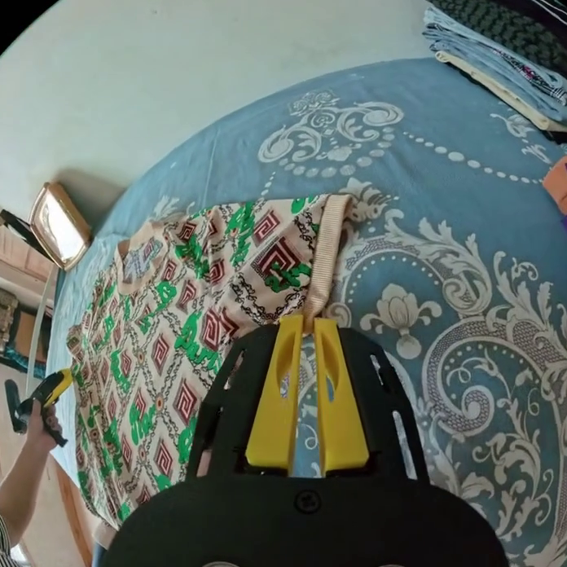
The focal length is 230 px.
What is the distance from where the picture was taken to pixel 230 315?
21.4 centimetres

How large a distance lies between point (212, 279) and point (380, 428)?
245mm

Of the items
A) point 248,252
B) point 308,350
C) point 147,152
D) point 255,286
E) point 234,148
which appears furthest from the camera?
point 147,152

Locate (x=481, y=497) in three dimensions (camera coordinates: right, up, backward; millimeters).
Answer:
(135, -140, -69)

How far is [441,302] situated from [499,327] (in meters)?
0.051

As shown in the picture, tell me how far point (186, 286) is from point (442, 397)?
30.4cm

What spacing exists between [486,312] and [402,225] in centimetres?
10.6

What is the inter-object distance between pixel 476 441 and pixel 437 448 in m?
0.030

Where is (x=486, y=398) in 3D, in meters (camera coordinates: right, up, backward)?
(0.141, -0.074, -0.103)

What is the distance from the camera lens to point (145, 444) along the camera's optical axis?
224 mm

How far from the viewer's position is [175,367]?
9.61 inches

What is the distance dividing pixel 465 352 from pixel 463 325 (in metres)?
0.020

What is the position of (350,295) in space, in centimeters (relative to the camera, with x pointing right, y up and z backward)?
(5.6, -0.9, -18.6)

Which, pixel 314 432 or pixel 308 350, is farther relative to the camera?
pixel 308 350

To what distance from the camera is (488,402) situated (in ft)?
0.331

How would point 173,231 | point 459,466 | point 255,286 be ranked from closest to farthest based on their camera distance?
point 459,466
point 255,286
point 173,231

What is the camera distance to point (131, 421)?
0.253 metres

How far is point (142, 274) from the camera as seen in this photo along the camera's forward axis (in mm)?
382

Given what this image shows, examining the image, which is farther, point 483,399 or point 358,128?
point 358,128

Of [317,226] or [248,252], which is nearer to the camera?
[317,226]

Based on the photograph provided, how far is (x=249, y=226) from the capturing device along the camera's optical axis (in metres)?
0.278

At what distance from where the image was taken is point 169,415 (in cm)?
22.2

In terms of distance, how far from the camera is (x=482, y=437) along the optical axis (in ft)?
0.301
